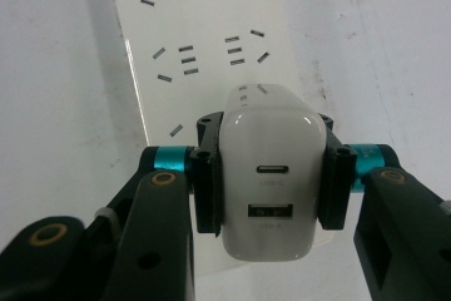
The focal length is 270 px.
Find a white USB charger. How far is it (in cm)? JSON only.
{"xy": [271, 182], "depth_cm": 8.6}
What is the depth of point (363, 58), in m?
0.182
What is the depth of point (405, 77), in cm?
18.4
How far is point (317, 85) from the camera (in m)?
0.179
